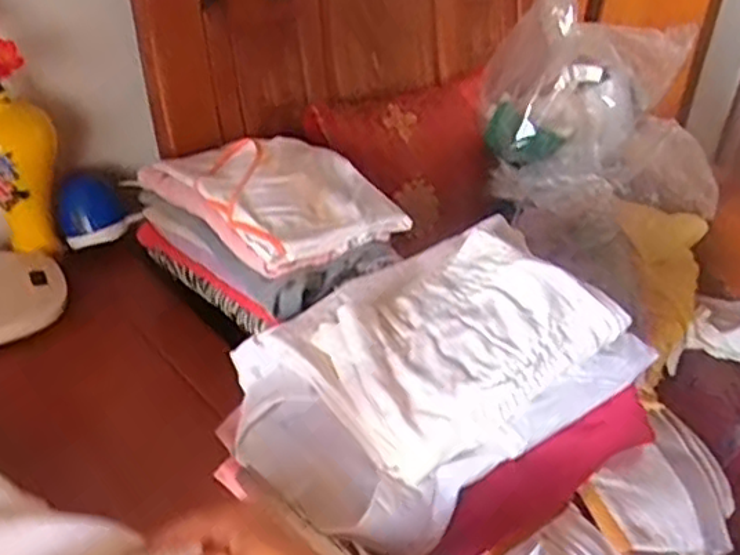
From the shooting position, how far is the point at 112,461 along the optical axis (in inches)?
30.43

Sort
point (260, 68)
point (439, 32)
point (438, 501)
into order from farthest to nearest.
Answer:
point (439, 32)
point (260, 68)
point (438, 501)

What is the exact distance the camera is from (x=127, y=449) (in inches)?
30.72

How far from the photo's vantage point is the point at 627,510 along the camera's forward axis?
0.866 m

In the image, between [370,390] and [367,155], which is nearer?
[370,390]

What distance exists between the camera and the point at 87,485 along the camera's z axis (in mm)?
760

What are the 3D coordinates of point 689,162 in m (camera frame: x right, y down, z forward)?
(0.427, -0.154, 1.056)

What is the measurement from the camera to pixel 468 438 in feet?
1.848

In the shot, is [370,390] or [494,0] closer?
[370,390]

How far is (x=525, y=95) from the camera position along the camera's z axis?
1.085m

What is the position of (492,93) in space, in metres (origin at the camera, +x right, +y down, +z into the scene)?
(0.172, -0.260, 1.113)

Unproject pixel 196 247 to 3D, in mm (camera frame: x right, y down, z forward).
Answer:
(-180, -31, 823)

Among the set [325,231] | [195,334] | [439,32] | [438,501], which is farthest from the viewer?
[439,32]

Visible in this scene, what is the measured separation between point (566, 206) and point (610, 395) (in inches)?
19.37

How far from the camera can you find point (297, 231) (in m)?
0.737

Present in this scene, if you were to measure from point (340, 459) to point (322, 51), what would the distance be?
0.654m

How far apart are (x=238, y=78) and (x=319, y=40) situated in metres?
0.135

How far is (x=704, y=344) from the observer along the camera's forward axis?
3.545ft

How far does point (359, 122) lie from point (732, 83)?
1270mm

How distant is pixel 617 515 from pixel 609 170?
0.492 metres

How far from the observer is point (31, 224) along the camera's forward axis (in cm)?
93.4

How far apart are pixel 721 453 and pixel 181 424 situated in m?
0.675

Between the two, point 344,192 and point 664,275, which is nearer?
point 344,192
